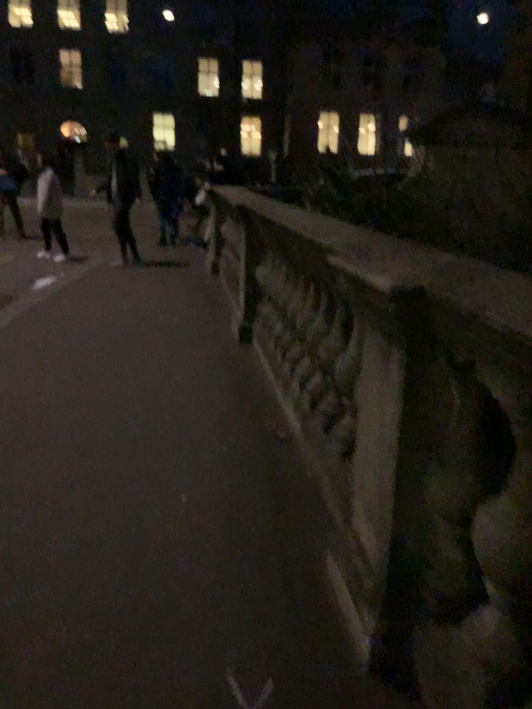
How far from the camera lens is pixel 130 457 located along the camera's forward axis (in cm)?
282

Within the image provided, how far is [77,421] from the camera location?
321cm

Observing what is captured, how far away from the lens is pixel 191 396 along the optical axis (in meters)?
3.58

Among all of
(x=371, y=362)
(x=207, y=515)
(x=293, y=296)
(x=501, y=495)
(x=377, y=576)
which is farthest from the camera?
(x=293, y=296)

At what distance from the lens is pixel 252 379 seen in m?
3.87

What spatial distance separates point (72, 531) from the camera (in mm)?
2229

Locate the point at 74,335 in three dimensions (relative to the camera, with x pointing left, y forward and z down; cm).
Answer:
(155, 483, -9)

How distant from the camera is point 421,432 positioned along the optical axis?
1471 mm

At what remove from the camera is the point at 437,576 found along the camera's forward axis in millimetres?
1520

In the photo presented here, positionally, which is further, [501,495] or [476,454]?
[476,454]

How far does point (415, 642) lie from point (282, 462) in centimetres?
130

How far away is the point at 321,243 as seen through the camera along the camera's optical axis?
7.38 ft

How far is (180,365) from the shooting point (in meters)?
4.11

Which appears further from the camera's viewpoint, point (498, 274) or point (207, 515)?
point (207, 515)

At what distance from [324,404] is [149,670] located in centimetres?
134

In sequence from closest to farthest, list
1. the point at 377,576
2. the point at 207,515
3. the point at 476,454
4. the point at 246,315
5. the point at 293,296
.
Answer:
the point at 476,454
the point at 377,576
the point at 207,515
the point at 293,296
the point at 246,315

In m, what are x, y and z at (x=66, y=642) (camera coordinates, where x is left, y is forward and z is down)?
(0.57, 1.69, 0.84)

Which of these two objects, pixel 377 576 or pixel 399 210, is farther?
pixel 399 210

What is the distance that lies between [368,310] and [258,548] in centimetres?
107

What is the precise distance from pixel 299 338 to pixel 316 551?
1.31 metres

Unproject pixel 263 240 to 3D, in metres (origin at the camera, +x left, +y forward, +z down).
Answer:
(0.01, 4.09, -0.73)

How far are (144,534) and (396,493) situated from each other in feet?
3.63

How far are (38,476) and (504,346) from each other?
2193 millimetres
